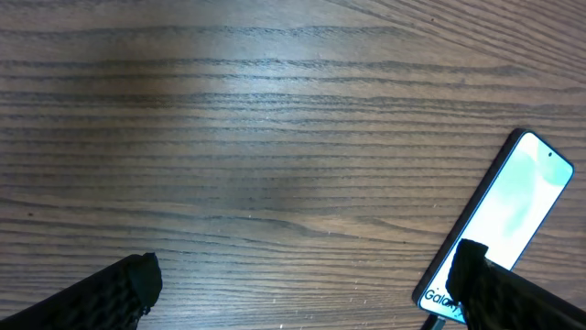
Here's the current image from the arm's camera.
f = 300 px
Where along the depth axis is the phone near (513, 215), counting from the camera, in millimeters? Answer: About 233 millimeters.
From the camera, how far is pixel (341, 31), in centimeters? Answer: About 16.4 centimeters.
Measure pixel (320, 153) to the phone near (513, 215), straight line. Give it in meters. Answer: About 0.173 meters.
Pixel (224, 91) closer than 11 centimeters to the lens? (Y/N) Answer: N.
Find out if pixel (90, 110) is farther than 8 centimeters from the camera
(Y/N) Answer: Y.
